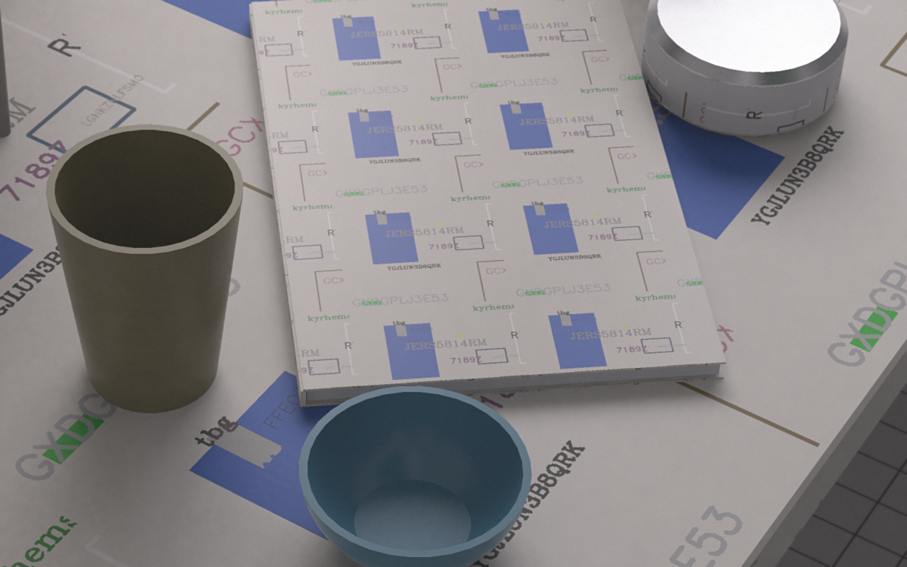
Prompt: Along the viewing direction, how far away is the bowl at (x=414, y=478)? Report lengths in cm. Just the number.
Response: 99.4

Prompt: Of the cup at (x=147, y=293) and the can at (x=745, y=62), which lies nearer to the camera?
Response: cup

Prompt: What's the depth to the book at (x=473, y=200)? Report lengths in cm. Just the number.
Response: 109.9

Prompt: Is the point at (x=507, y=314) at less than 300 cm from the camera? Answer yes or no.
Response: Yes

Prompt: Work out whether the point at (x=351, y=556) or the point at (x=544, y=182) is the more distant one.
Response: point at (x=544, y=182)

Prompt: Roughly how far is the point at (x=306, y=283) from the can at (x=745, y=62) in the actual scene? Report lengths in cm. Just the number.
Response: 21.1

